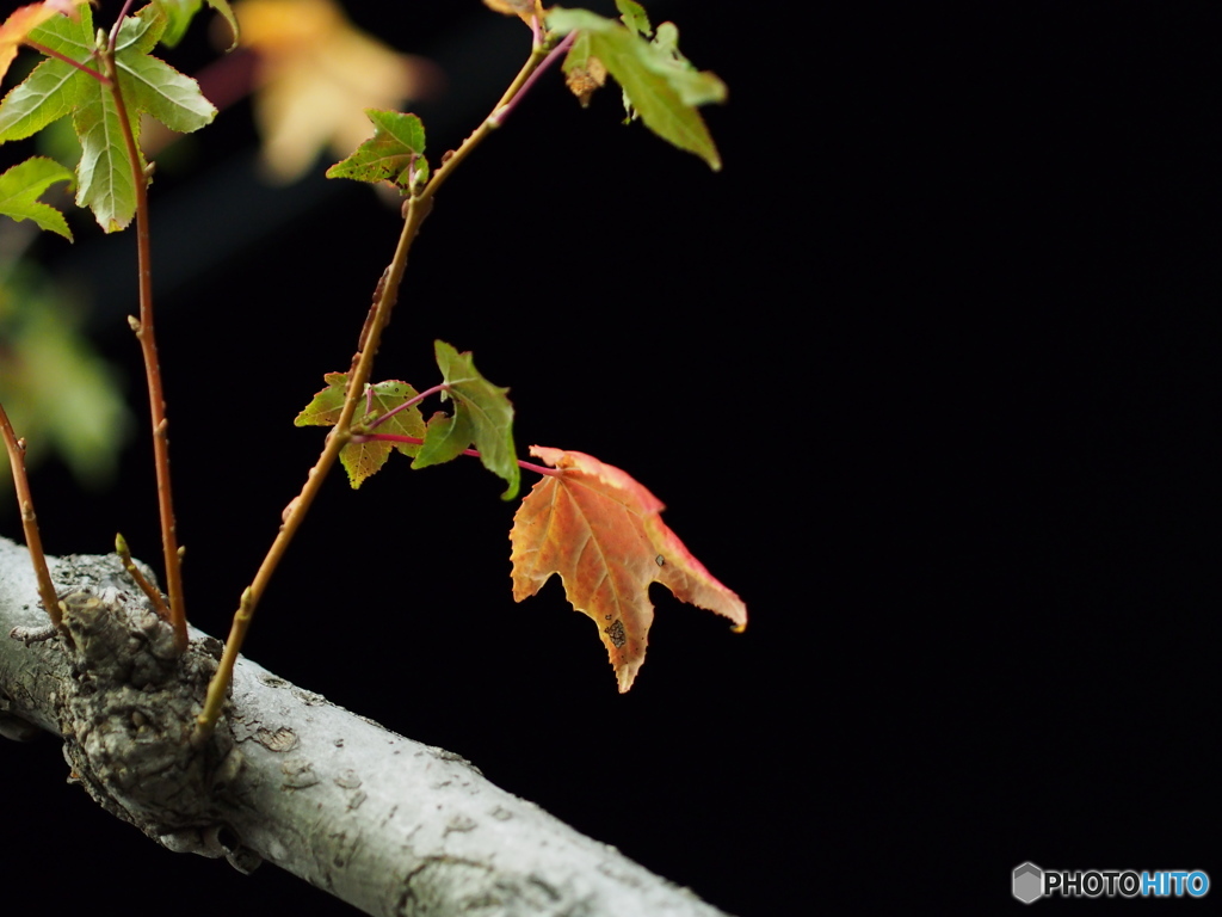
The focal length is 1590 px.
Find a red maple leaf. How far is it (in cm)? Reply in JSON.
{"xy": [608, 554], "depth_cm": 33.7}
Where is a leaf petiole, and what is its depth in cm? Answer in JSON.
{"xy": [464, 453], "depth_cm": 31.3}
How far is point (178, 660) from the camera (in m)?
0.329
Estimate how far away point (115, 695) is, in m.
0.322
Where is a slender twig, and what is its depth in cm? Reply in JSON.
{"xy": [353, 400], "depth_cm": 30.6}
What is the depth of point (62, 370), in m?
0.379
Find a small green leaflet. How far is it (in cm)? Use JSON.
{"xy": [473, 420], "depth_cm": 30.3}
